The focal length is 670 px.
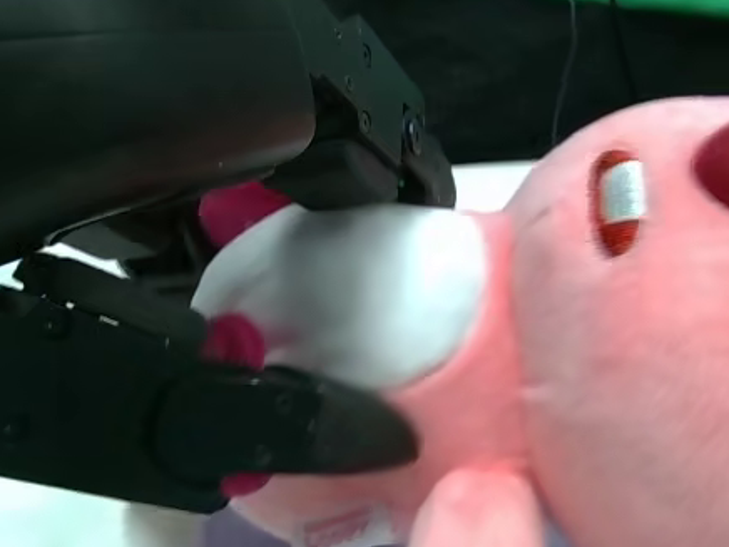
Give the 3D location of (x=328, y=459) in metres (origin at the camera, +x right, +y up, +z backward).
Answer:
(-0.006, -0.030, -0.106)

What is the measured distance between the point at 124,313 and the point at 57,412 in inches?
0.60

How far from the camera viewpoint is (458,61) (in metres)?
0.76

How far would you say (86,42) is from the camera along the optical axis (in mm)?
63

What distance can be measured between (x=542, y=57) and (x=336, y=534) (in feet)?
2.37

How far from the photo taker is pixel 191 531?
234mm

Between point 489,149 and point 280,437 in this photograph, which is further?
point 489,149

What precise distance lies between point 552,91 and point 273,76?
760 millimetres

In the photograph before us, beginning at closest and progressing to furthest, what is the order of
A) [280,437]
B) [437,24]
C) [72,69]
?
[72,69], [280,437], [437,24]

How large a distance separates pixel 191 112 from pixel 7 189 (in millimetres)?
21

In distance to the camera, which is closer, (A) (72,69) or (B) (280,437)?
(A) (72,69)

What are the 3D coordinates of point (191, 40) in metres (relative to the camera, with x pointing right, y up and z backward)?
(-0.019, 0.025, -0.072)

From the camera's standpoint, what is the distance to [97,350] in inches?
3.16

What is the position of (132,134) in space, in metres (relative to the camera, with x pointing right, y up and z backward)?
(-0.024, 0.014, -0.068)

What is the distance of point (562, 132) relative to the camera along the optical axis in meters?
0.81

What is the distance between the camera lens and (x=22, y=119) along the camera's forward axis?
0.196ft

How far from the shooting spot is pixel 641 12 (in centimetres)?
75.2

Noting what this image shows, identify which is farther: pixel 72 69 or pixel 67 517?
pixel 67 517

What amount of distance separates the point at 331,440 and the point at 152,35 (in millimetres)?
66

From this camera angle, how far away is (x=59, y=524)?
234 millimetres

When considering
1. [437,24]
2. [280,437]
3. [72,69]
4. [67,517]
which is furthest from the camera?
[437,24]

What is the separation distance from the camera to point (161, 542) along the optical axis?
22.9 centimetres

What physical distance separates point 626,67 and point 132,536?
74.2 cm
